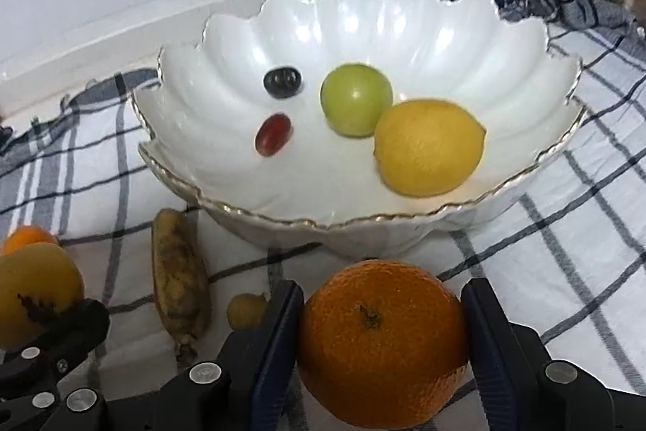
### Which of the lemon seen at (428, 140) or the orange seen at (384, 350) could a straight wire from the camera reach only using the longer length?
The lemon.

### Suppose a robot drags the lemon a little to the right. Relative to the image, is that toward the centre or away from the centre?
Away from the centre.

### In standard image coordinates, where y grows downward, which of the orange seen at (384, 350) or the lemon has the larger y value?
The orange.

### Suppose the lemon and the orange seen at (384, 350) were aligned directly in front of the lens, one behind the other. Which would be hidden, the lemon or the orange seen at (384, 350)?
The lemon.

